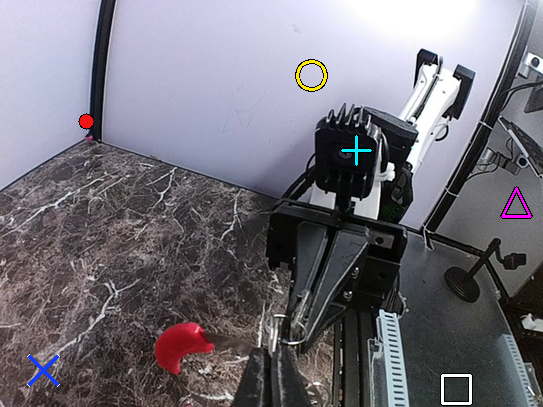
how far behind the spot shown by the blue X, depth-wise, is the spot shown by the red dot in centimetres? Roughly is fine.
48 centimeters.
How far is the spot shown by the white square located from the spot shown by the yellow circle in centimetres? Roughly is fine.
69 centimeters.
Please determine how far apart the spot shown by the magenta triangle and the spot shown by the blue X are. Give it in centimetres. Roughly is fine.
122 centimeters.
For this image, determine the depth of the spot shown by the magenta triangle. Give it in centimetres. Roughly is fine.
72 centimeters.
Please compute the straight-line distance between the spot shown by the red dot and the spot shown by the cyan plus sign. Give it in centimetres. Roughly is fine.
83 centimeters.
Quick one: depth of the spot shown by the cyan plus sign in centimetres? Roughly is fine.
15 centimeters.
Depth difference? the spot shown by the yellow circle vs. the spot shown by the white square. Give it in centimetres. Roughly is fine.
26 centimeters.
